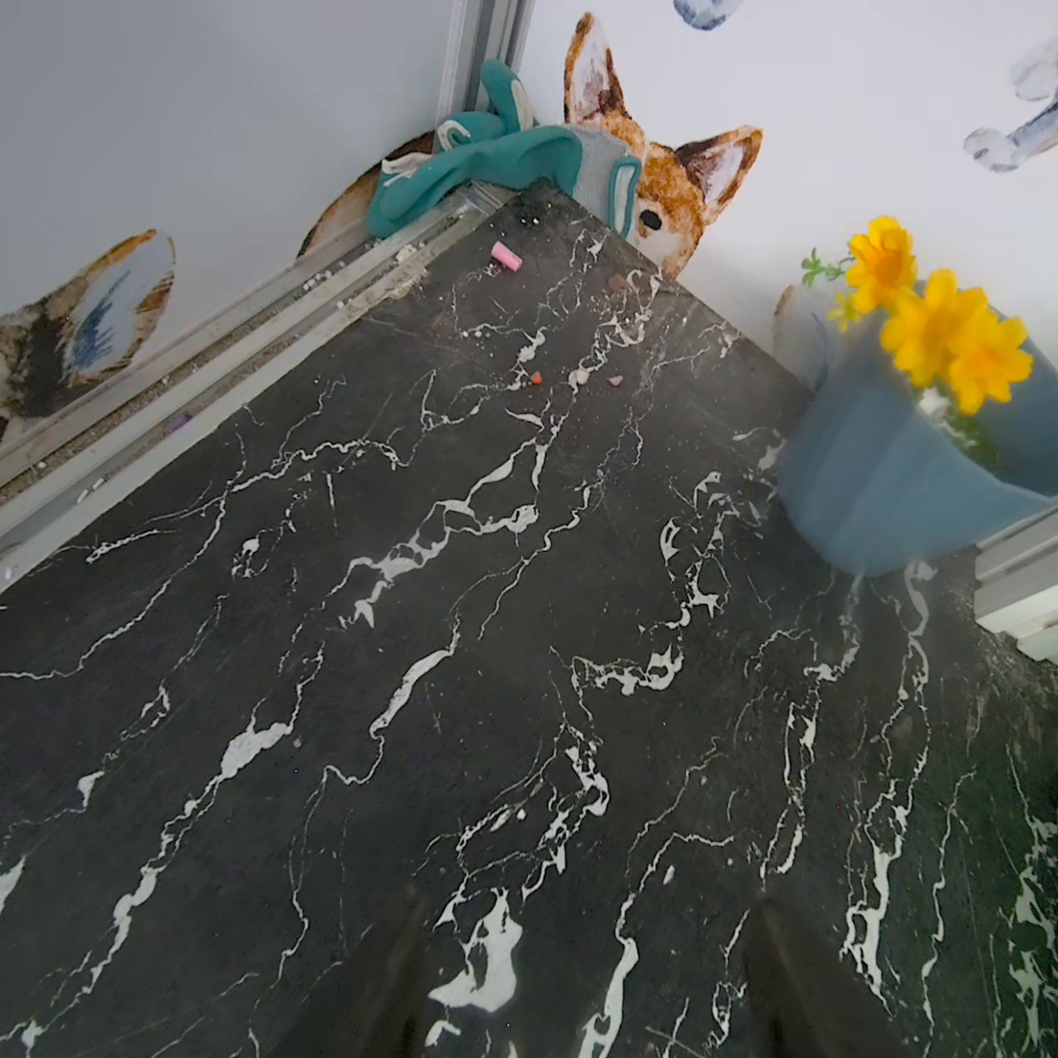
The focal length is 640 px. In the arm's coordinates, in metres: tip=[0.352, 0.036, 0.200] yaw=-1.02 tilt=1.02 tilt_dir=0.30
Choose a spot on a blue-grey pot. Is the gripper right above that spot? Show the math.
Blue-grey pot: at (882, 489)
Spot straight below the gripper: (417, 936)
Gap right in the image ≈ 0.208 m
Gap up in the image ≈ 0.195 m
Image right, in the arm's axes = (cos(yaw), sin(yaw)) = (cos(-1.02), sin(-1.02)) = (0.523, -0.852)
Image up, in the arm's axes = (-sin(yaw), cos(yaw)) = (0.852, 0.523)
Move = gap right × image right + gap up × image up = 0.208 × (0.523, -0.852) + 0.195 × (0.852, 0.523) = (0.275, -0.075) m
Goal = tip + move = (0.352, 0.036) + (0.275, -0.075) = (0.627, -0.039) m
Length of the move = √(0.275² + (-0.075)²) = 0.285 m
Lined up (within 0.02 m)? 0.285 ≥ 0.02, so no
